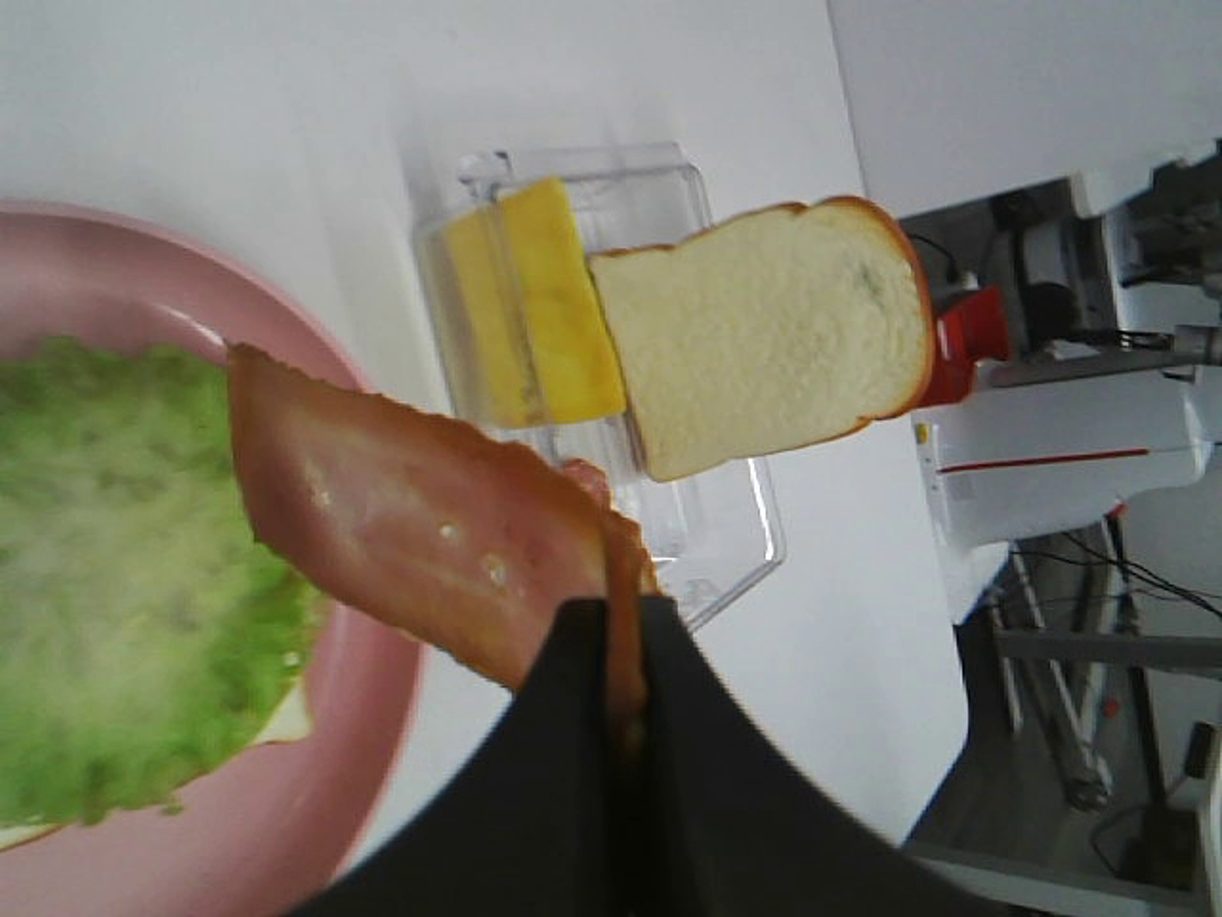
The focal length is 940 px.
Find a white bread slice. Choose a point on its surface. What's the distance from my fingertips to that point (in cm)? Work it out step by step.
Where the fingertips would meet: pixel (606, 664), depth ≈ 12.1 cm
White bread slice: pixel (774, 333), depth ≈ 38.9 cm
Forward = object depth - fingertip depth = 38.9 - 12.1 = 26.8 cm
Right of the fingertips ≈ 6.9 cm
Down from the fingertips ≈ -6.6 cm
Distance = sqrt(forward^2 + right^2 + down^2) = sqrt(26.8^2 + 6.9^2 + (-6.6)^2) = 28.5 cm
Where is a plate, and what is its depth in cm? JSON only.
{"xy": [264, 830], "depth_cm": 27.3}
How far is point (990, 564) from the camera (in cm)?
217.7
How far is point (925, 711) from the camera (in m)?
0.650
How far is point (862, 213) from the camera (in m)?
0.372
